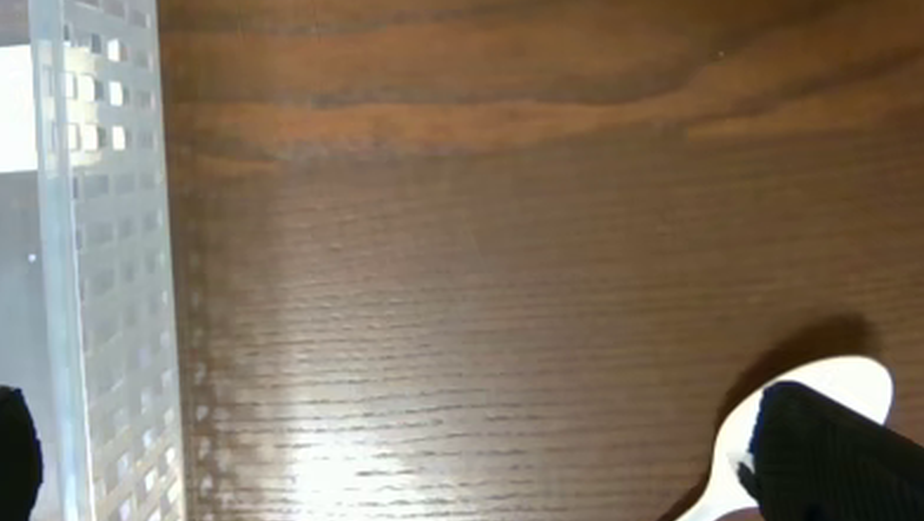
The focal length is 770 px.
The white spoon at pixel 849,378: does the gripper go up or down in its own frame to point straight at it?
down
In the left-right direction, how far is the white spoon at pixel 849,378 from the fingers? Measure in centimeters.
right 14.6 centimeters
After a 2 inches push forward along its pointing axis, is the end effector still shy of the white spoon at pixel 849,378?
yes
